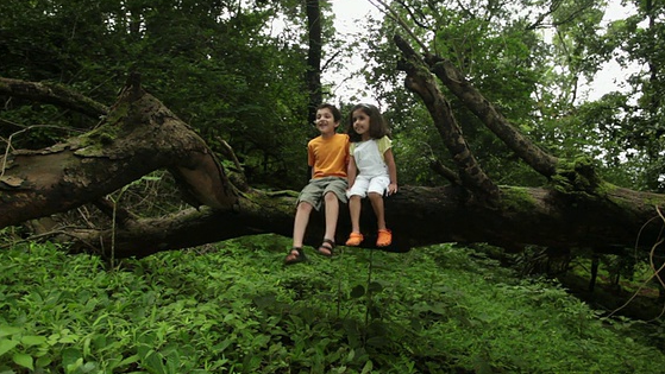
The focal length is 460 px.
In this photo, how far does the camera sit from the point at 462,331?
4796 mm

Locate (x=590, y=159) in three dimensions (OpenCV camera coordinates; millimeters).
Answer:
(2174, -231, 3890)

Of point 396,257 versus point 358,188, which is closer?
point 358,188

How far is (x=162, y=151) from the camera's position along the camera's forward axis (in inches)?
127

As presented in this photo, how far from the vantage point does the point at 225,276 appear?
4.30 m

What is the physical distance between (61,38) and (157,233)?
4086 millimetres

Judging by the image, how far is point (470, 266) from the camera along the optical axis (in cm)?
834

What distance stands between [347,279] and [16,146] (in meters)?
4.36

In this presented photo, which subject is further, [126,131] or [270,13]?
[270,13]

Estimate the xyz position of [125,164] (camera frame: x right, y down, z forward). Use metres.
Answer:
(-1.39, -0.15, 3.09)

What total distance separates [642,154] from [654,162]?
149 cm

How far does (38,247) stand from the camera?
3.97 meters

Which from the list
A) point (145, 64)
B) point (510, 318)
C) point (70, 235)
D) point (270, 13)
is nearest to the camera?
point (70, 235)

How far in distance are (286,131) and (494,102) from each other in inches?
161

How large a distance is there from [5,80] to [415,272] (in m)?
5.43

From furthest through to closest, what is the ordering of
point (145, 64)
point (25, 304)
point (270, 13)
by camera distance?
point (270, 13)
point (145, 64)
point (25, 304)

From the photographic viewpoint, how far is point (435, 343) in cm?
415

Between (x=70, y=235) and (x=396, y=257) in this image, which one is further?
(x=396, y=257)

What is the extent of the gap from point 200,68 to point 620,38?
32.6 ft

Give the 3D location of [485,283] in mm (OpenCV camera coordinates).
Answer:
(2511, 1576, 7543)

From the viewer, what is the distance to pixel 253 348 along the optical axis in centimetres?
298

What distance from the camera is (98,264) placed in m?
4.10

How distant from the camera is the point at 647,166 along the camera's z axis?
776 centimetres
